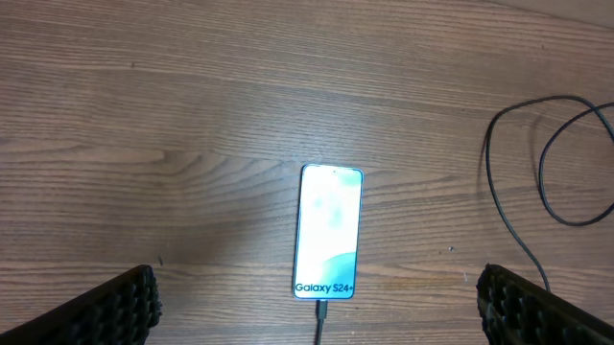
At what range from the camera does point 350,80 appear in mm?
396

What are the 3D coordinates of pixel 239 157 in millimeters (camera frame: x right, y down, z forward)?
(-79, -18, 362)

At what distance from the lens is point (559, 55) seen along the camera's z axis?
0.471 metres

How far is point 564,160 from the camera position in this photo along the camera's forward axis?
465mm

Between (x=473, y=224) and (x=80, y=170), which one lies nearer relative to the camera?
(x=80, y=170)

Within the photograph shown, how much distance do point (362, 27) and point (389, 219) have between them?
0.252 m

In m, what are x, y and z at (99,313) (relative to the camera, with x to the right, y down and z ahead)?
(-0.044, 0.030, 0.065)

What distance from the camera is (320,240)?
0.369 metres

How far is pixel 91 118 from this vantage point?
1.085ft

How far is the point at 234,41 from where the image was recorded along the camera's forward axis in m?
0.366

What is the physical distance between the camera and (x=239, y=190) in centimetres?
36.0

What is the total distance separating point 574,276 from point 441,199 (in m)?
0.251

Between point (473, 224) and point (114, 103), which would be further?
point (473, 224)

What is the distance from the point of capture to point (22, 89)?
0.318m

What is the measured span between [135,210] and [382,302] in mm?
311

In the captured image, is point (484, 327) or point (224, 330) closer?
point (484, 327)

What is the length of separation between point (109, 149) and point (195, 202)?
10.6 centimetres
